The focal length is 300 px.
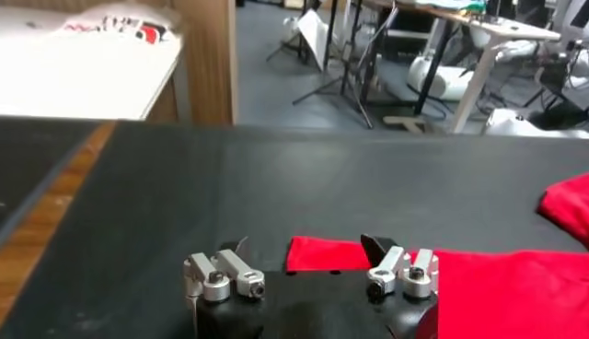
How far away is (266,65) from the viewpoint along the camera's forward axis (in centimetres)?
294.3

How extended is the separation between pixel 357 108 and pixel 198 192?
219.3 centimetres

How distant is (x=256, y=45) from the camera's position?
3412mm

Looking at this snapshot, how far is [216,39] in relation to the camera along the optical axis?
31.29 inches

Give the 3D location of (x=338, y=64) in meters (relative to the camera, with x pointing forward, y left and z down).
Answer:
(3.162, -0.453, -1.102)

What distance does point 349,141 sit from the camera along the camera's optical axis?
1.393 feet

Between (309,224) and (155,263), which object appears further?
(309,224)

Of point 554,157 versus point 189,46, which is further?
point 189,46

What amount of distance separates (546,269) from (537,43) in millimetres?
1690

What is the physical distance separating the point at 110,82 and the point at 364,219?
0.485 metres

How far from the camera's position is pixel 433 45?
3372 millimetres

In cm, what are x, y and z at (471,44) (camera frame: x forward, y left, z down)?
(252.5, -148.8, -105.7)

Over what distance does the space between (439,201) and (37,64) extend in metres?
0.693

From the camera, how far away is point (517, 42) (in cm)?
167.2

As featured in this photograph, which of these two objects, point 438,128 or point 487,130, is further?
point 438,128

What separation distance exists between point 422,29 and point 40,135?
3.874 m

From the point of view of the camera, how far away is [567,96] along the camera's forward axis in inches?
63.99

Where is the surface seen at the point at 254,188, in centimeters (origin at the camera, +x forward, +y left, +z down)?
(32.8, 4.4, 1.9)

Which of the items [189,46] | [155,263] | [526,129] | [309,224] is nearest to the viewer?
[155,263]

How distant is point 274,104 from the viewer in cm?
229.8

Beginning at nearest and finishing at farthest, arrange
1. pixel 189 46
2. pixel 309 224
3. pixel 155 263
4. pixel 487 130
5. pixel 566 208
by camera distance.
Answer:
pixel 155 263 → pixel 309 224 → pixel 566 208 → pixel 189 46 → pixel 487 130

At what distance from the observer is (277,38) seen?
12.232ft

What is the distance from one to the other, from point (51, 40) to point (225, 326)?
2.485 ft
